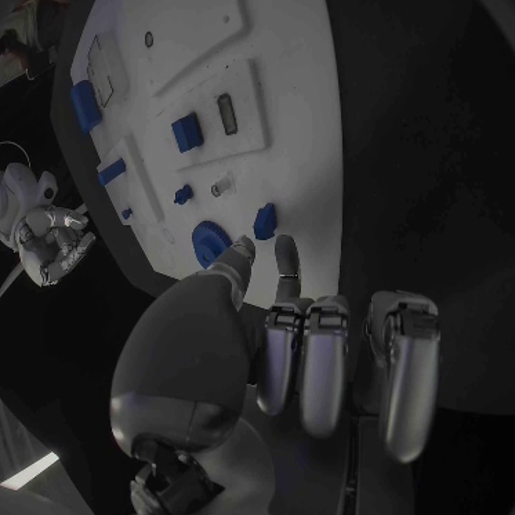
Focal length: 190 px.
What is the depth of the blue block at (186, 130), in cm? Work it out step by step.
Real span ≈ 2.2 cm
Edge pixels: (183, 117), (192, 148)
Span in pixels = √((192 − 183)² + (148 − 117)²) = 32 px
Depth = focal length × real span ÷ span in pixels = 190 × 2.2 ÷ 32 = 13.1 cm
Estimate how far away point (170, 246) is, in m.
0.305
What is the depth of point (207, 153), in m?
0.148
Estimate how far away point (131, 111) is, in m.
0.163
